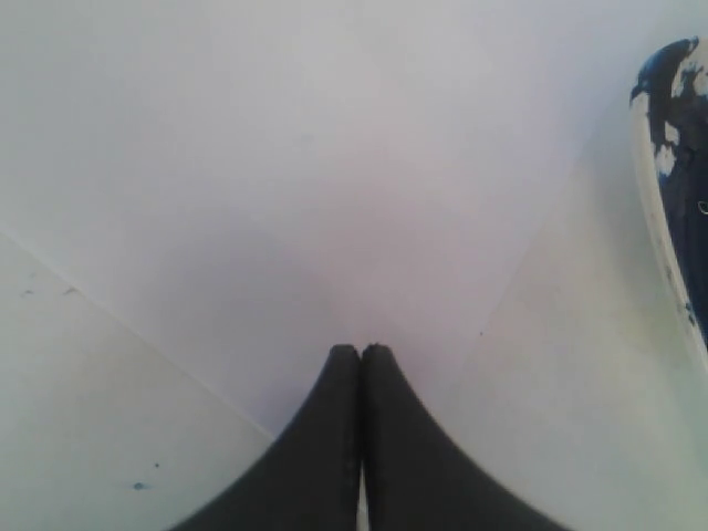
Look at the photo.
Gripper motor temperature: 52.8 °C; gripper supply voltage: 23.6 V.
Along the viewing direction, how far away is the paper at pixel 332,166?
0.145 m
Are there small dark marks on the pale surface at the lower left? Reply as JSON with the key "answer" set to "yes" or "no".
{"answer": "yes"}
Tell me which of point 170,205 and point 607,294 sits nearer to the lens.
point 170,205
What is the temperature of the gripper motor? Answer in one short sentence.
The gripper motor is at 52.8 °C.
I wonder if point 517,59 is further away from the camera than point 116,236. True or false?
true
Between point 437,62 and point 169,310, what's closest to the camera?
point 169,310
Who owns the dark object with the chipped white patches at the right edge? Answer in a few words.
Can't tell from the photo.
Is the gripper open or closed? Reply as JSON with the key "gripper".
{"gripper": "closed"}
